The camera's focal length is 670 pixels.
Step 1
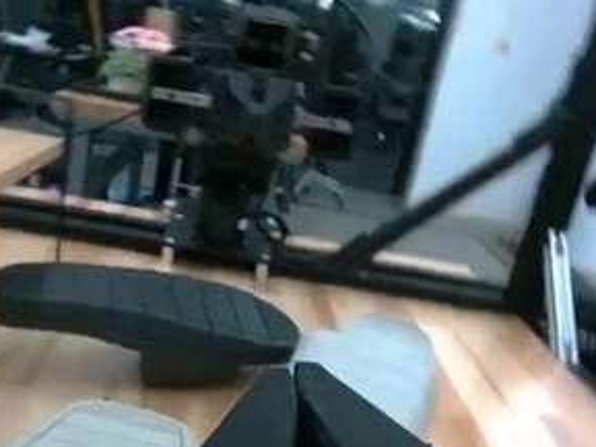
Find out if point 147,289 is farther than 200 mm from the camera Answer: Yes.
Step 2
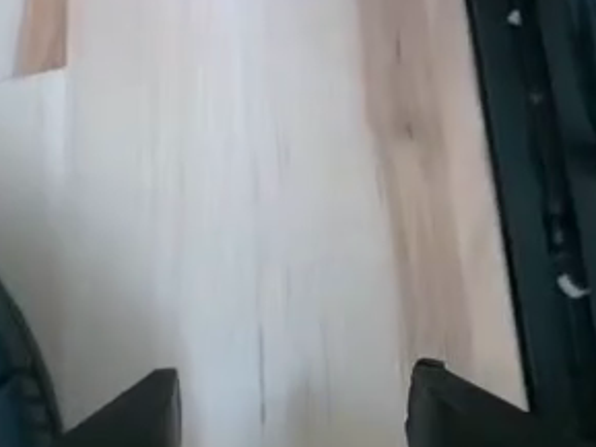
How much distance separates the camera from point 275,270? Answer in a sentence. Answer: Seen from the camera, point 275,270 lies at a depth of 144 mm.
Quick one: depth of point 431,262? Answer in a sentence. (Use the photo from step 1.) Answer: Point 431,262 appears at a camera distance of 901 mm.
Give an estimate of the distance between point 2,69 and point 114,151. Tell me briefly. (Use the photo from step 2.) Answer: Straight-line distance, point 2,69 to point 114,151: 43 mm.
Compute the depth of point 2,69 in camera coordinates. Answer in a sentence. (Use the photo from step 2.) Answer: The camera is separated from point 2,69 by 173 mm.
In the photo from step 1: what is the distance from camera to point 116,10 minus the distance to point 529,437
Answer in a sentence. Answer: Point 116,10 sits deeper in the scene than point 529,437, by 4056 mm.
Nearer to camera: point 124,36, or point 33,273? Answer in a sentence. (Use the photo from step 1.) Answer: Of point 124,36 and point 33,273, nearest the camera position is point 33,273.
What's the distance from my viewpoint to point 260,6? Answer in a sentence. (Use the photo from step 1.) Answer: Seen from the camera, point 260,6 lies at a depth of 602 mm.
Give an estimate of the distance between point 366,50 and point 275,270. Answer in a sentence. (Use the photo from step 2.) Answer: As the crow flies, point 366,50 to point 275,270 is 54 mm.
